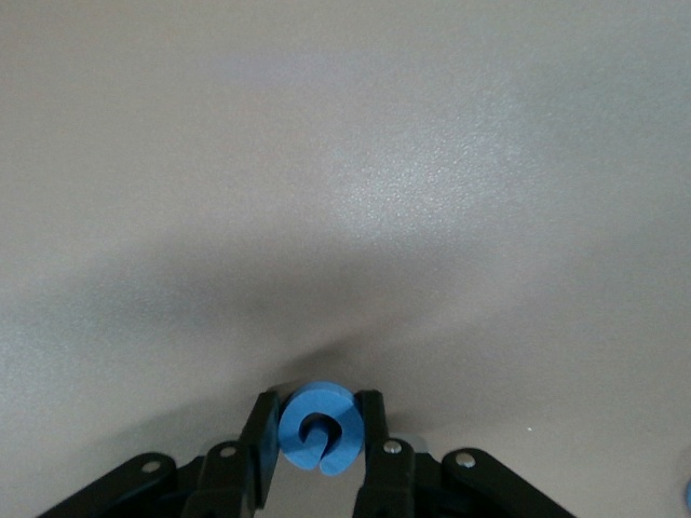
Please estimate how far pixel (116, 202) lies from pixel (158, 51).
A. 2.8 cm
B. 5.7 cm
B
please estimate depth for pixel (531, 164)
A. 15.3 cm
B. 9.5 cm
A
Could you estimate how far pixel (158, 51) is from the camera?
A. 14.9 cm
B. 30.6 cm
A
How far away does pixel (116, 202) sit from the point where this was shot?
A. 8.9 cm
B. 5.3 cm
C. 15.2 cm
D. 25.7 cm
C
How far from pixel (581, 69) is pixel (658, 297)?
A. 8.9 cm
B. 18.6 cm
A
